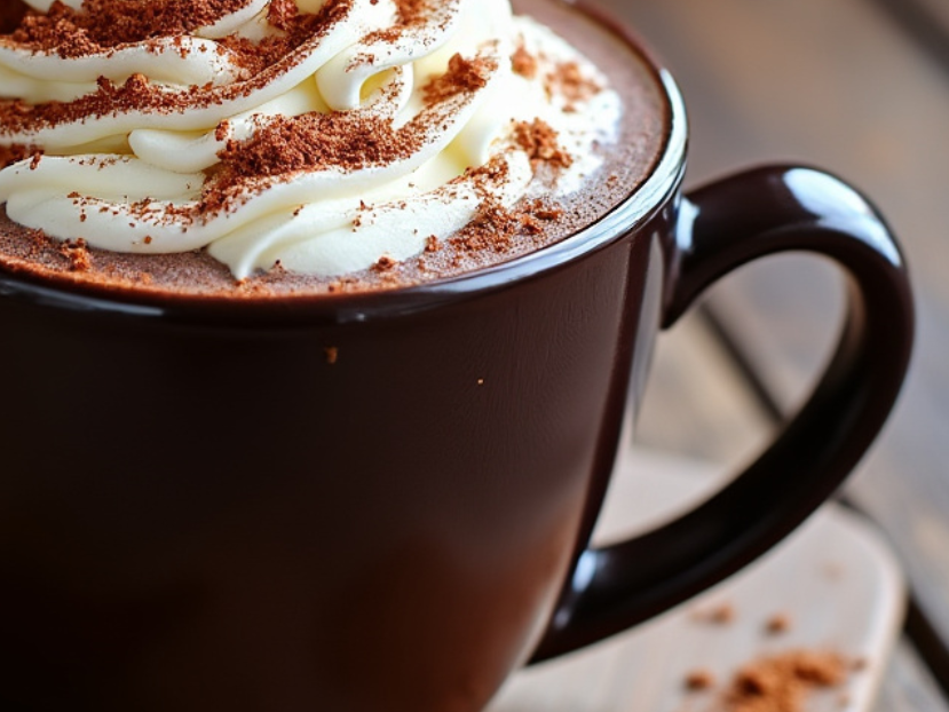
(1) Figure out whether the hot chocolate at pixel 263,341 or the mug handle at pixel 814,427 is nearer the camera.
a: the hot chocolate
b: the mug handle
Solution: a
(2) The mug handle at pixel 814,427 — real length?
a: 0.061 metres
b: 0.247 metres
c: 0.030 metres
d: 0.122 metres
Solution: a
(3) Estimate the distance between the camera and the mug rim at pixel 195,308.
a: 0.255 metres
b: 0.127 metres
Solution: a
(4) For this image, determine the depth of the whipped cream swirl at pixel 245,71.
a: 0.171 metres
b: 0.276 metres
Solution: b
